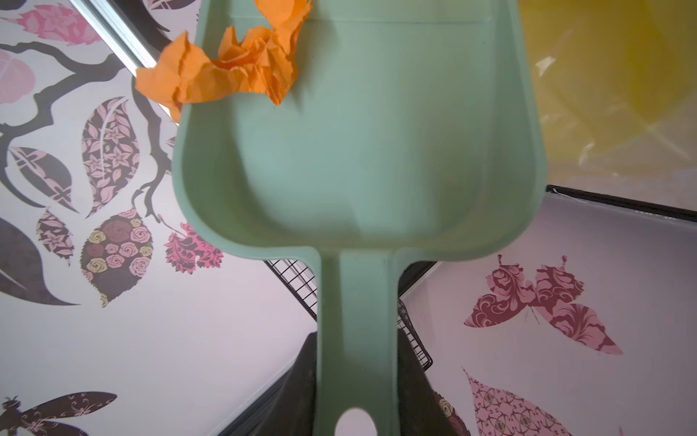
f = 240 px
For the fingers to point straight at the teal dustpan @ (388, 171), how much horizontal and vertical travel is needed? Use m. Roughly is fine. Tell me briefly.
Just 0.02 m to the right and 0.05 m up.
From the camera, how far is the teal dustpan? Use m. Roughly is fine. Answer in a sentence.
That's 0.12 m.
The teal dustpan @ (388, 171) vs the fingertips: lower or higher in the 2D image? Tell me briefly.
The teal dustpan @ (388, 171) is higher in the 2D image.
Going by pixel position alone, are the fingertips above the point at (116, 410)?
Yes.
